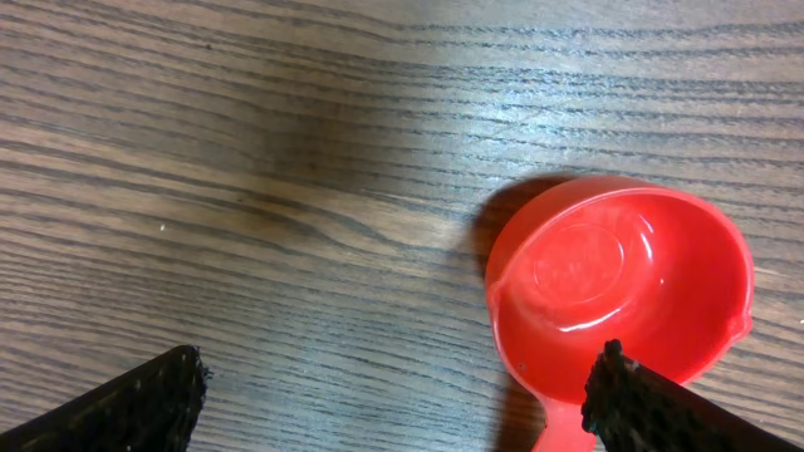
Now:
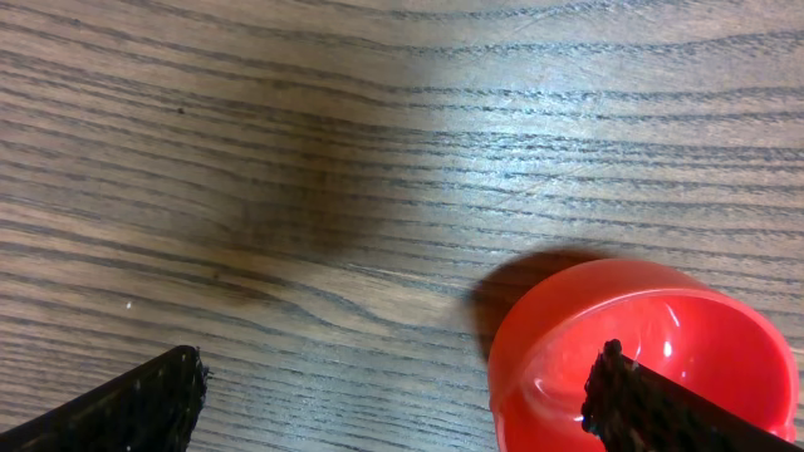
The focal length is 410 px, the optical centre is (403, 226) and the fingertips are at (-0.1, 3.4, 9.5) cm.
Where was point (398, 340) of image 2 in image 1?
[405, 260]
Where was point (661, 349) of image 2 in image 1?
[640, 257]
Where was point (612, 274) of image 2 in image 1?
[595, 185]
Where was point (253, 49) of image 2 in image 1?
out of view
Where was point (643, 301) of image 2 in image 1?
[619, 210]
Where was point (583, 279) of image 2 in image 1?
[565, 191]
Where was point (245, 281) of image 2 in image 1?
[267, 205]
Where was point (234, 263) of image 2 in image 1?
[256, 188]
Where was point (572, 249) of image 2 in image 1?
[562, 175]
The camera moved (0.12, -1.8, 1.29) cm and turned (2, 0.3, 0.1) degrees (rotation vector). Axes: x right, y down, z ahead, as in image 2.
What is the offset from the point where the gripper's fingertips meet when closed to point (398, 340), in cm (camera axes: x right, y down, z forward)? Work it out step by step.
Same point in image 1: (405, 260)
Lens distortion: small
Corrected for the turn = (405, 260) rotated by (-2, -0.3, -0.1) degrees = (403, 274)
Disparity in y = 274 - 340 = -66 px
Pixels from centre = 274 - 226 = 48 px
Depth = (focal length · move down - pixels from centre · move ahead) / disparity = (410 · (-1.8) - 48 · 1.29) / (-66) = (-738 - 61.92) / (-66) = -799.92 / (-66) = 12.1 cm
Right of the camera = (x - centre x) · depth / focal length = (398 - 403) · 12.1 / 410 = -0.1 cm
Down from the camera = (y - centre y) · depth / focal length = (340 - 226) · 12.1 / 410 = 3.4 cm
Offset = (right, down, depth) - fingertips = (-0.1, 3.4, 12.1) - (-0.1, 3.4, 9.5) = (0.0, 0.0, 2.6) cm
Is that point where the fingertips would close? no
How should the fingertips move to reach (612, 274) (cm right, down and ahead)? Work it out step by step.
Same point in image 1: (595, 185)
Lens distortion: small
Corrected for the turn = (595, 185) rotated by (-2, -0.3, -0.1) degrees = (592, 199)
Disparity in y = 199 - 274 = -75 px
Pixels from centre = 199 - 226 = -27 px
Depth = (focal length · move down - pixels from centre · move ahead) / disparity = (410 · (-1.8) - (-27) · 1.29) / (-75) = (-738 - (-34.83)) / (-75) = -703.17 / (-75) = 9.4 cm
Right of the camera = (x - centre x) · depth / focal length = (612 - 403) · 9.4 / 410 = 4.8 cm
Down from the camera = (y - centre y) · depth / focal length = (274 - 226) · 9.4 / 410 = 1.1 cm
Offset = (right, down, depth) - fingertips = (4.8, 1.1, 9.4) - (-0.1, 3.4, 9.5) = (4.9, -2.3, -0.1) cm
Is that point where the fingertips would close? no
